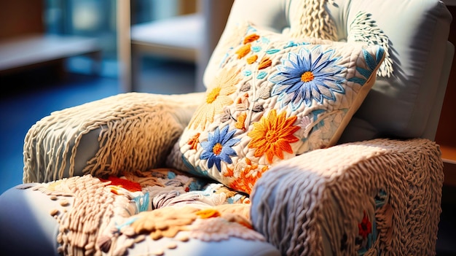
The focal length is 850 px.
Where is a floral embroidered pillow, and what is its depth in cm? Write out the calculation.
Location: (274, 103)
Edges: (169, 165), (380, 47)
Size in the image = sqrt((380 - 169)^2 + (165 - 47)^2) = 242 px
Physical size: about 55.0 cm
Distance from the camera = focal length * physical size / size in the image = 850 * 55.0 / 242 = 193.2 cm
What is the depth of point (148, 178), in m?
2.02
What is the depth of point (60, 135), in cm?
193.1
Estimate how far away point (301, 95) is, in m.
1.90
